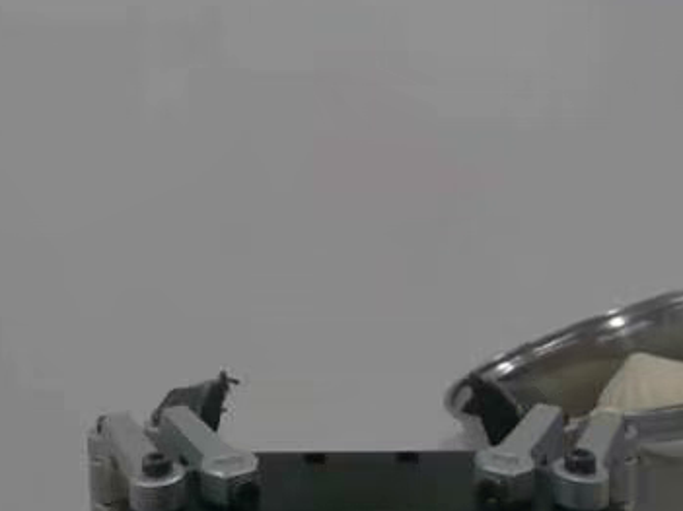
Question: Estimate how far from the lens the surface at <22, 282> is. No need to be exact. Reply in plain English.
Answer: Measured from the camera, the surface at <22, 282> is 57 cm away.

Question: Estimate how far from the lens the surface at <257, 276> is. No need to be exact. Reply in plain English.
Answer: Measured from the camera, the surface at <257, 276> is 60 cm away.

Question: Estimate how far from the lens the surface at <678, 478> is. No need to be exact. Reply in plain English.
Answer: Measured from the camera, the surface at <678, 478> is 22 cm away.

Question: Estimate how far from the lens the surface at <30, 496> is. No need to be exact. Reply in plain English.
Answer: Measured from the camera, the surface at <30, 496> is 56 cm away.

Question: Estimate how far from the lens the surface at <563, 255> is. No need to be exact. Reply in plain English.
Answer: Measured from the camera, the surface at <563, 255> is 64 cm away.

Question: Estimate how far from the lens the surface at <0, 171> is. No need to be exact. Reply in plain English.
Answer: Measured from the camera, the surface at <0, 171> is 57 cm away.

